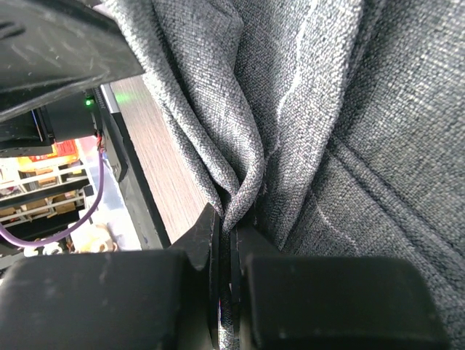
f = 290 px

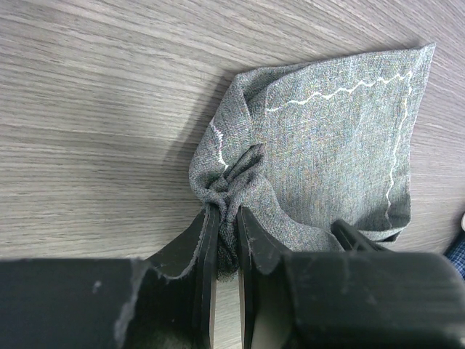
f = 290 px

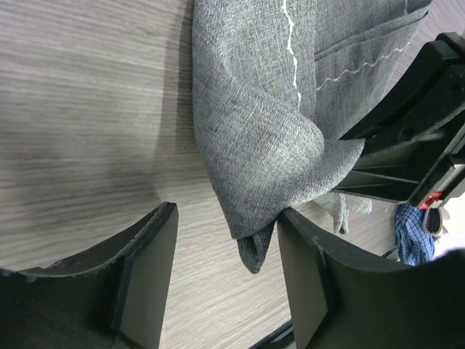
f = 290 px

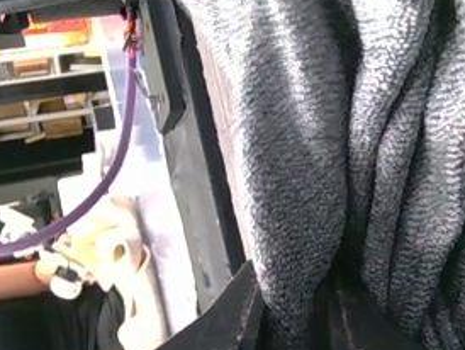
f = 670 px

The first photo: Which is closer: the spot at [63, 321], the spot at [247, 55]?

the spot at [63, 321]

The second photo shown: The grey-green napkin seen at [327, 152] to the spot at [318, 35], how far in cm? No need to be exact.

8 cm

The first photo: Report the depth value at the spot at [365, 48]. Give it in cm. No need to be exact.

7 cm

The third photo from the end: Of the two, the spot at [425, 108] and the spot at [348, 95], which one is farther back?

the spot at [425, 108]

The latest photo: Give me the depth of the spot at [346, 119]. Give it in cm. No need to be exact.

12 cm

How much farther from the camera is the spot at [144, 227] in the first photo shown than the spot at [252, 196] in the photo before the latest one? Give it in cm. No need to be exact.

23 cm

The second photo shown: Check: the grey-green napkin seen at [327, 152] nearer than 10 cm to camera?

no

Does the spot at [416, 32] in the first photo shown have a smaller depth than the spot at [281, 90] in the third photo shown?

yes

